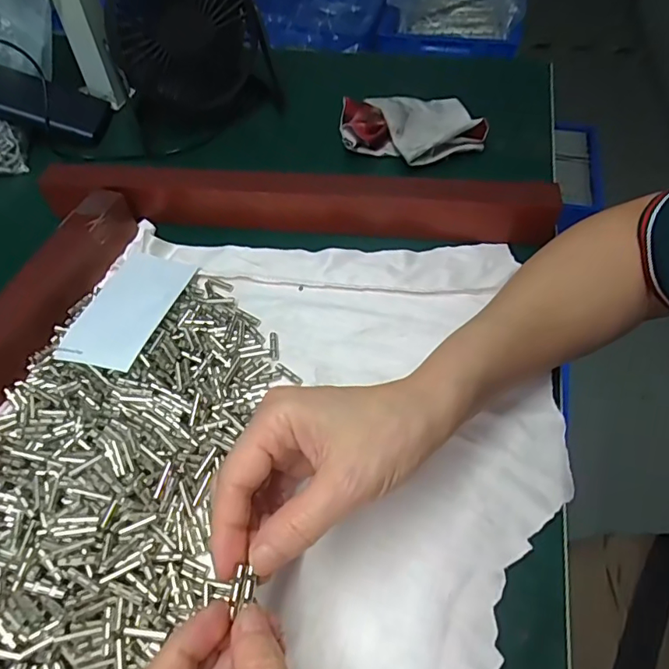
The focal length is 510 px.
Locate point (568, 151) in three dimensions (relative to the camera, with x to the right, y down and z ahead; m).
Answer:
(0.688, -0.540, 1.528)

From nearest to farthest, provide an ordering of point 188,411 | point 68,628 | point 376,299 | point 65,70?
point 68,628 → point 188,411 → point 376,299 → point 65,70

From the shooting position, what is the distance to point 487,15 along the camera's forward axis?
3.971ft

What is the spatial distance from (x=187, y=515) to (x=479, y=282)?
23.8cm

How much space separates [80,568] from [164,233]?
25.0 cm

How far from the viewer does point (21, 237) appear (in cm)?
49.9

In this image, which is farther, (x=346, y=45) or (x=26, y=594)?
(x=346, y=45)

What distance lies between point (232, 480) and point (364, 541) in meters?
0.092

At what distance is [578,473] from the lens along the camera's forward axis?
0.989 meters

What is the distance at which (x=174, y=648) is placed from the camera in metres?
0.183

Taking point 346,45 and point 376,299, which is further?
point 346,45

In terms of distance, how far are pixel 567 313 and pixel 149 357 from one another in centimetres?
25.0

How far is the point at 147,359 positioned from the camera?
32.6cm

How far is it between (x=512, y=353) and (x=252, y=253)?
0.213 metres

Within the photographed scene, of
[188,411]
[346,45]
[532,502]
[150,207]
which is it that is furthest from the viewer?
[346,45]

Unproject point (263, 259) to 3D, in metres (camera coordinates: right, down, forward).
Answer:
(-0.054, -0.057, 0.389)

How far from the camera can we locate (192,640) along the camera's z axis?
18.7cm

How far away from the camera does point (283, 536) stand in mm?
207

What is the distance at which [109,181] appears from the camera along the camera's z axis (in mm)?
403

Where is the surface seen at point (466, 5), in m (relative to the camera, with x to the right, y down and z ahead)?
(0.318, -0.796, 1.237)

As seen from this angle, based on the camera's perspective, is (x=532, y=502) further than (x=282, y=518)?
Yes

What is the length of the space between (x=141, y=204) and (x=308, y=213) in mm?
138

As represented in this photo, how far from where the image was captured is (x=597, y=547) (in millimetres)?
444
